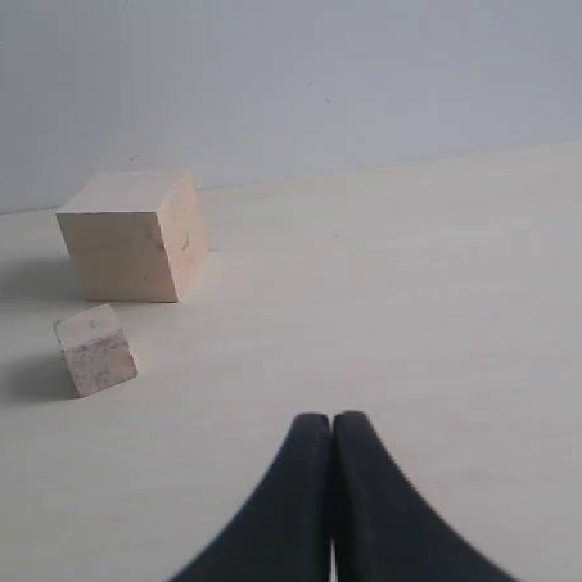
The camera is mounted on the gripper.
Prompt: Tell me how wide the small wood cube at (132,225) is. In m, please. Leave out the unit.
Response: 0.111

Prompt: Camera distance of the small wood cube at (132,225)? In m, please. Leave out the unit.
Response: 0.449

